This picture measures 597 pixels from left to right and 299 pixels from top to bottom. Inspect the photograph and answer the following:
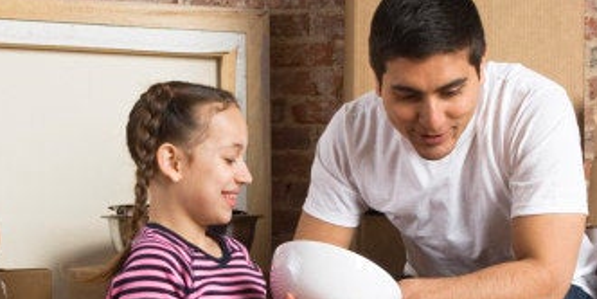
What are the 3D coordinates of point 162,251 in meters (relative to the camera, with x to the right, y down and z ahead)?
(-0.18, 0.13, 1.53)

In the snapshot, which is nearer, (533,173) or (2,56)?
(533,173)

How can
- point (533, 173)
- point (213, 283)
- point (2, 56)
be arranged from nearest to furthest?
point (213, 283) < point (533, 173) < point (2, 56)

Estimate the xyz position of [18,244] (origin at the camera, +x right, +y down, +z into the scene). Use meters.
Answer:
(-0.60, 0.20, 2.53)

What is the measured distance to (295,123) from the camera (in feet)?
8.99

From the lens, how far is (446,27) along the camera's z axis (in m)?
1.82

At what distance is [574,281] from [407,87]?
459 mm

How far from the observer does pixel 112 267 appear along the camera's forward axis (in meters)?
1.65

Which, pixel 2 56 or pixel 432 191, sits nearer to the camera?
pixel 432 191

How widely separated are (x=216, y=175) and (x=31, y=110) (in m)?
1.06

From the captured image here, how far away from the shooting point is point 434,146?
1936mm

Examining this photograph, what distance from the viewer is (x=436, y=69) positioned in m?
1.83

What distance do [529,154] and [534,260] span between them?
0.59 ft

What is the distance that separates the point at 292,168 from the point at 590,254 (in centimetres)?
88

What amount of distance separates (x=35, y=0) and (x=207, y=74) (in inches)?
16.0

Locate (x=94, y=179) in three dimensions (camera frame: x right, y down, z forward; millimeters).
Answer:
(-447, 65, 2581)

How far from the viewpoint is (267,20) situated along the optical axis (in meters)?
2.66

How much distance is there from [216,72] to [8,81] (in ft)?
1.50

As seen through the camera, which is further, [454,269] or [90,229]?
[90,229]

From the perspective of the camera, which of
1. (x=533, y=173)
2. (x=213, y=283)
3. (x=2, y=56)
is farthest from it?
(x=2, y=56)

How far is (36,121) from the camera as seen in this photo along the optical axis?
2559 millimetres

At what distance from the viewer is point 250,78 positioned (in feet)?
8.66

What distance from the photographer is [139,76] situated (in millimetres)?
2618
